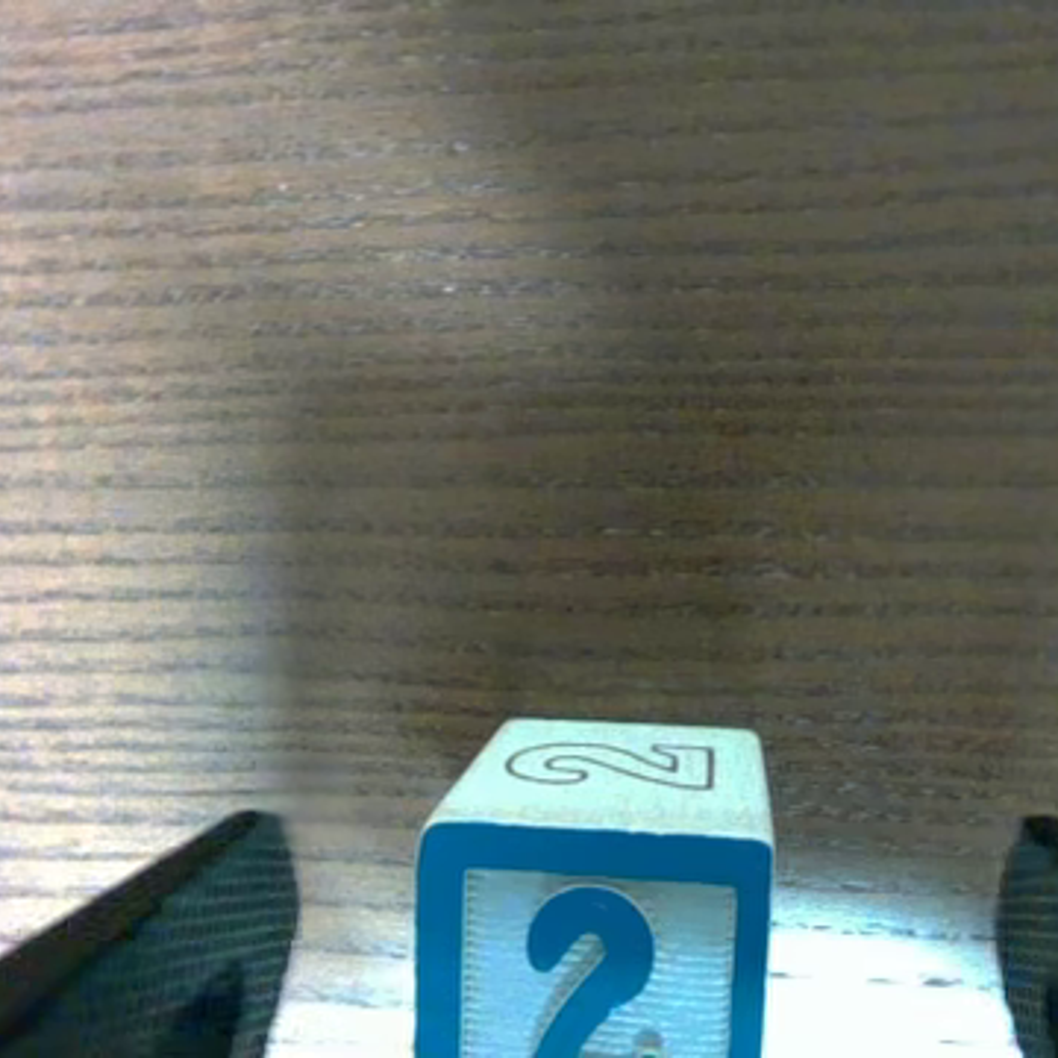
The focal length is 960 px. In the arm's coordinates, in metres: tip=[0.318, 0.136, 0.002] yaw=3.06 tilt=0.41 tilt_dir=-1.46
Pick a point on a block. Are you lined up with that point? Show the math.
Block: pixel (595, 856)
Where the gripper would land: (629, 868)
Gap right in the picture ≈ -0.002 m
Gap up in the picture ≈ 0.008 m
Picture right, in the arm's axes = (cos(yaw), sin(yaw)) = (cos(3.06), sin(3.06)) = (-0.997, 0.082)
Picture up, in the arm's axes = (-sin(yaw), cos(yaw)) = (-0.082, -0.997)
Move = gap right · picture right + gap up · picture up = -0.002 · (-0.997, 0.082) + 0.008 · (-0.082, -0.997) = (0.001, -0.008) m
Goal = tip + move = (0.318, 0.136) + (0.001, -0.008) = (0.319, 0.128) m
Distance to move = √(0.001² + (-0.008)²) = 0.008 m
Lined up (within 0.02 m)? 0.008 < 0.02, so yes
